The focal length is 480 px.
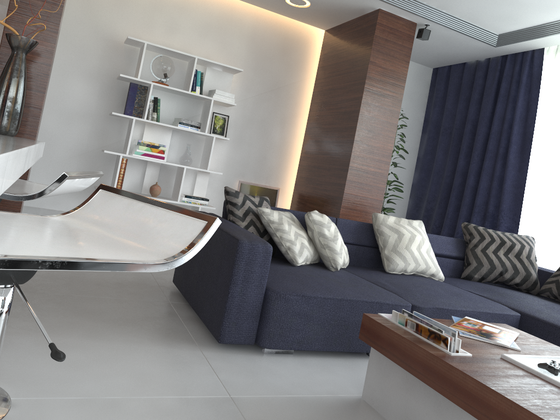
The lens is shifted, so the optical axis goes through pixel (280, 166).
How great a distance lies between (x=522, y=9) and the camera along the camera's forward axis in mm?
3975

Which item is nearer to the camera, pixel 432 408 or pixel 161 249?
pixel 161 249

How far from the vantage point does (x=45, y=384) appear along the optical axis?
5.10 feet

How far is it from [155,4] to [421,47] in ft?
9.54

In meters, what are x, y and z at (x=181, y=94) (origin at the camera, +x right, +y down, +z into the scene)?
(-1.00, -0.73, 4.91)

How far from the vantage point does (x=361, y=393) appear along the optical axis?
1.98 metres

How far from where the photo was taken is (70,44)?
14.9ft

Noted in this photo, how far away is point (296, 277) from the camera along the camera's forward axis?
2449mm

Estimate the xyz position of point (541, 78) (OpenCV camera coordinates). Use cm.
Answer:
(255, -86, 473)

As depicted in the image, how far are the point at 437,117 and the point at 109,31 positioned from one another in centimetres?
386

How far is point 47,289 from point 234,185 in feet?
9.46

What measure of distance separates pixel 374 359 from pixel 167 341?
2.94ft

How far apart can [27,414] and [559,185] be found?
14.8 ft

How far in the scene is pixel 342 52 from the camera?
5.03m

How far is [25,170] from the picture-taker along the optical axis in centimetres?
106

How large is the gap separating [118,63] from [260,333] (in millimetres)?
3425

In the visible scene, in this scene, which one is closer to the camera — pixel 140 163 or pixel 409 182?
pixel 140 163

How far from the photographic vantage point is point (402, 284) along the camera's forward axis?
2.92 metres

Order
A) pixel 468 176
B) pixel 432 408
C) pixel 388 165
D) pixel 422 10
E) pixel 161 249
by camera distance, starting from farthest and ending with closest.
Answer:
1. pixel 468 176
2. pixel 388 165
3. pixel 422 10
4. pixel 432 408
5. pixel 161 249

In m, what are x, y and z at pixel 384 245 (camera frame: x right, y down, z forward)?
(0.71, 0.54, 3.29)

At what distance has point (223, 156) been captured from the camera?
5.21 m

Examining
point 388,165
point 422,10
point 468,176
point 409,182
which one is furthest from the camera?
point 409,182
